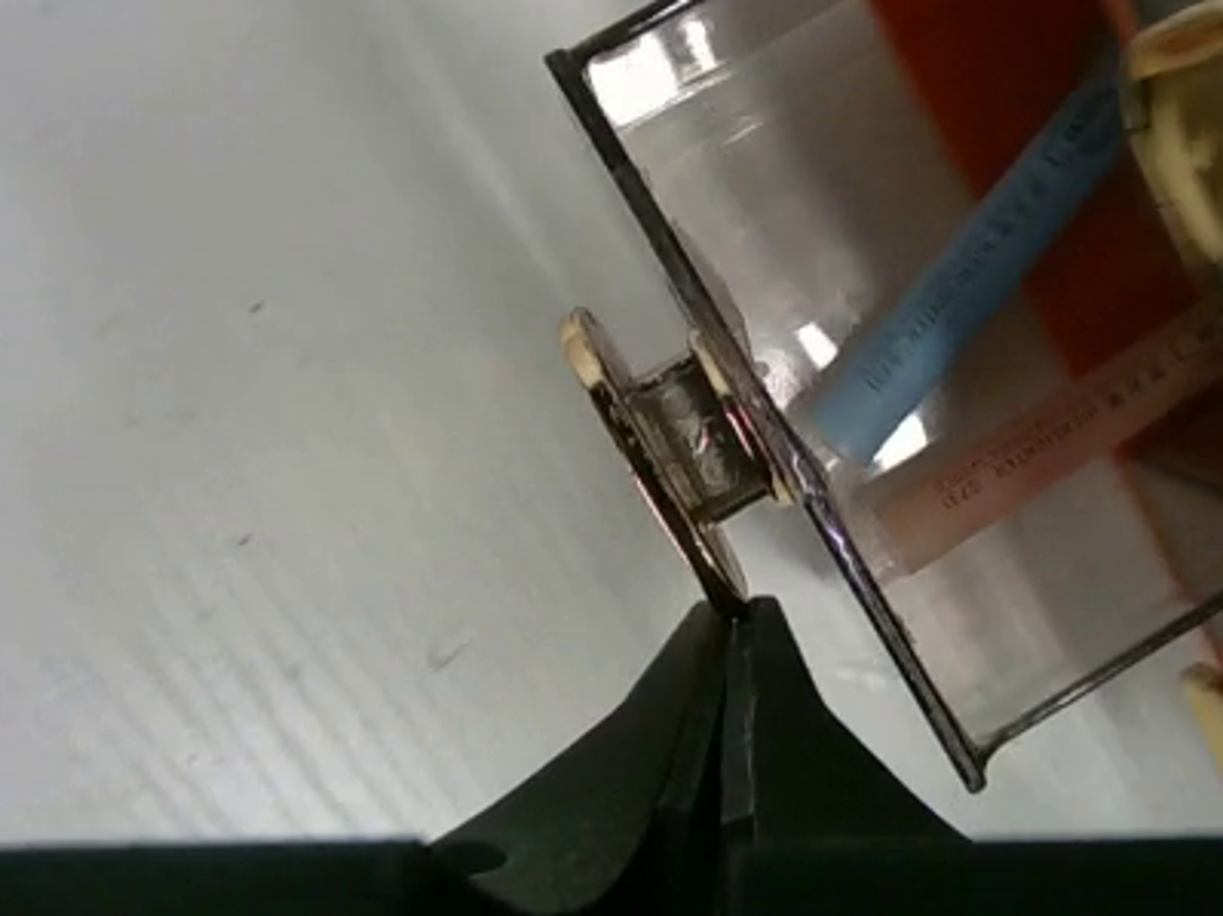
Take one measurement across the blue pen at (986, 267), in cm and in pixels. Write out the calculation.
True size ≈ 1.1 cm
Edges: (955, 240), (1013, 290)
Apparent size = √((1013 - 955)² + (290 - 240)²) = 77 px
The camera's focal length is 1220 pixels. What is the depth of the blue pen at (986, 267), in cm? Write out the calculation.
Distance from the camera = focal length · true size / apparent size = 1220 · 1.1 / 77 = 17.4 cm
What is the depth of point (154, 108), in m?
0.163
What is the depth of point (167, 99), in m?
0.163
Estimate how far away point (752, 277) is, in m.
0.178
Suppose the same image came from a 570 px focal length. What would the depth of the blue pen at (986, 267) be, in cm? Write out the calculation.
Distance from the camera = focal length · true size / apparent size = 570 · 1.1 / 77 = 8.1 cm
